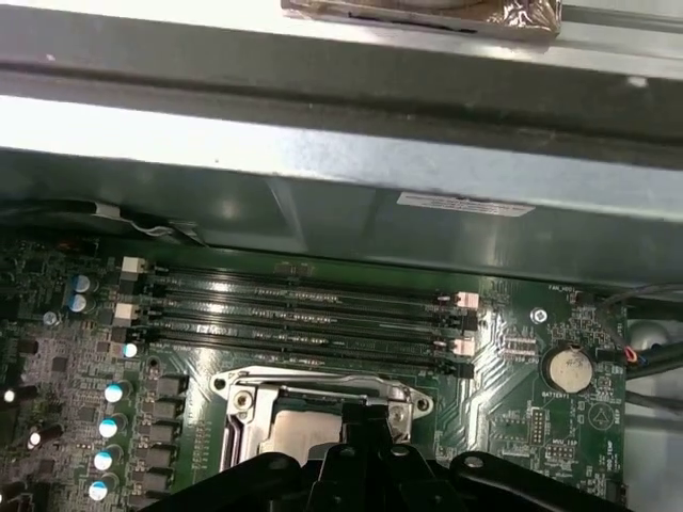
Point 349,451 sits 12 cm from the camera.
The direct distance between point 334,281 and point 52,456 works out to 15 cm.
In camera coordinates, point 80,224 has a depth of 18 cm.
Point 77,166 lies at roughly 12 cm from the camera.
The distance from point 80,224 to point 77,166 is 8 cm.
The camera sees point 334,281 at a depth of 20 cm.
